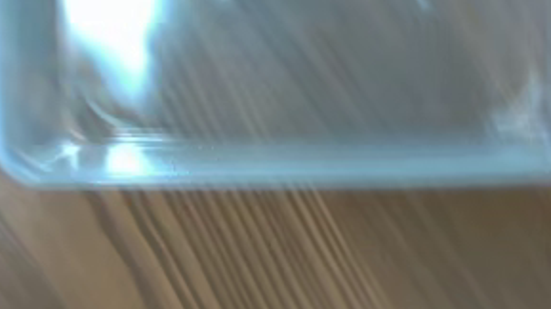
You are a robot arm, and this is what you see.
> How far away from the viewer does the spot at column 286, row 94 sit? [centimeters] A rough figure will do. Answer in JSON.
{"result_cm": 35}
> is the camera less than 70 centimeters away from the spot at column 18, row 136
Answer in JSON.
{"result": true}
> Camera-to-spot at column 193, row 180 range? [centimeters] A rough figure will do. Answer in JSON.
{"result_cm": 35}
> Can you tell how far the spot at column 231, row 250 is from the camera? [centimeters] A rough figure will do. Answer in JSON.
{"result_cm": 36}
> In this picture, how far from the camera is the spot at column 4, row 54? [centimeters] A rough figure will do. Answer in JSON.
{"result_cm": 33}
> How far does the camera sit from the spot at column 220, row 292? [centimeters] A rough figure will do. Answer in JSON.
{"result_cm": 36}
